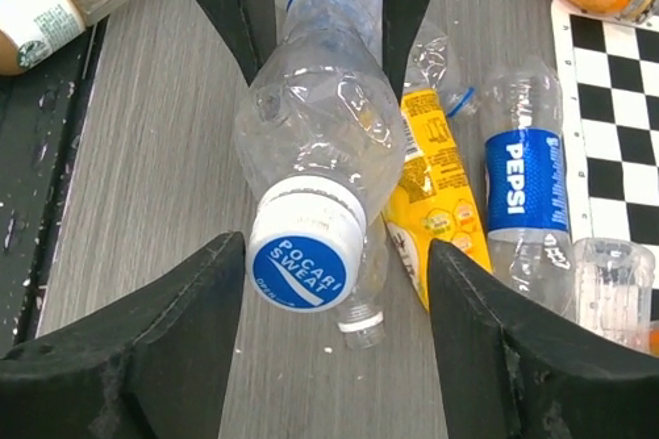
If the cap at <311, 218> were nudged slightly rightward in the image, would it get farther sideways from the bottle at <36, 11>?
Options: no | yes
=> yes
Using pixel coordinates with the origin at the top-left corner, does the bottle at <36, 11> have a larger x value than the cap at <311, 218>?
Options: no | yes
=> no
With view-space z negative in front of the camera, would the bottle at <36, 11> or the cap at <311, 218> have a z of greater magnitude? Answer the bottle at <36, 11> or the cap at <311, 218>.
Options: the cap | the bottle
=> the bottle
